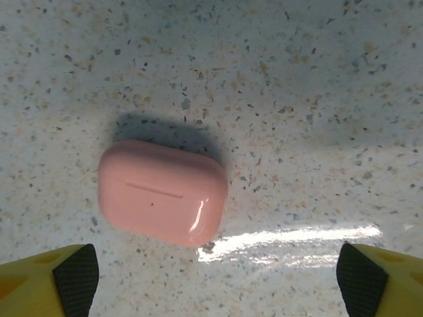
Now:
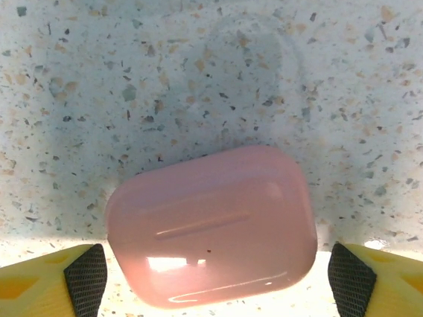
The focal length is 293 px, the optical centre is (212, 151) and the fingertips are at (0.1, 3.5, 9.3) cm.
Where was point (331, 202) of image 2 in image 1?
[330, 182]
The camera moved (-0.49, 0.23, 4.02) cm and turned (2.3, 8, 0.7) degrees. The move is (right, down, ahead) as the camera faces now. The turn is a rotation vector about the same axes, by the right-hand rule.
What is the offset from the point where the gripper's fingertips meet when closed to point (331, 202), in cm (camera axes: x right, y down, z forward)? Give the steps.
Same point in image 1: (330, 182)
Lens distortion: small
Corrected for the turn = (330, 182) rotated by (-2.3, -8, -0.7) degrees = (286, 191)
Disparity in x = 286 − 331 = -45 px
Pixels from centre = 286 − 212 = 74 px
Depth = (focal length × move right − pixels from centre × move ahead) ÷ disparity = (293 × (-0.49) − 74 × 4.02) ÷ (-45) = (-143.57 − 297.48) ÷ (-45) = -441.05 ÷ (-45) = 9.8 cm
Right of the camera = (x − centre x) × depth ÷ focal length = (331 − 212) × 9.8 ÷ 293 = 4.0 cm
Down from the camera = (y − centre y) × depth ÷ focal length = (202 − 151) × 9.8 ÷ 293 = 1.7 cm
From the fingertips = (right, down, depth) − fingertips = (4.0, 1.7, 9.8) − (0.1, 3.5, 9.3) = (3.9, -1.8, 0.5) cm
Would the fingertips close on that exact spot? maybe
